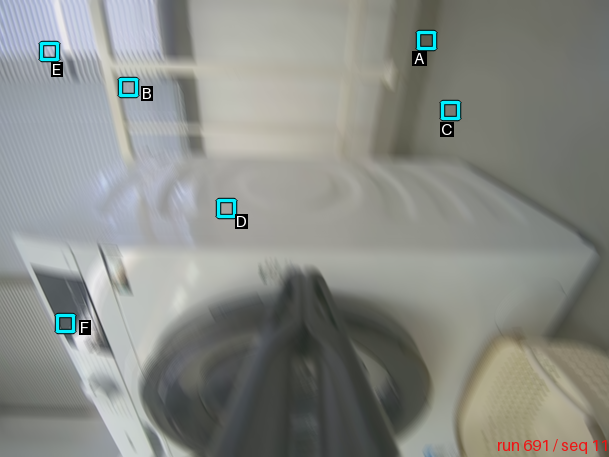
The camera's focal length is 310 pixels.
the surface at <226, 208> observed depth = 0.422 metres
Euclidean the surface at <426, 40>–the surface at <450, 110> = 0.242 metres
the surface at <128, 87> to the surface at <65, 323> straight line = 0.735 metres
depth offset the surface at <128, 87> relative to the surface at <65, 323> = 0.469 metres
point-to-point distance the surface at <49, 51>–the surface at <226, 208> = 0.839 metres
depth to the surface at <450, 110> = 0.858 metres
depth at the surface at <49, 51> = 0.795 metres
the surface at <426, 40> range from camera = 0.914 metres
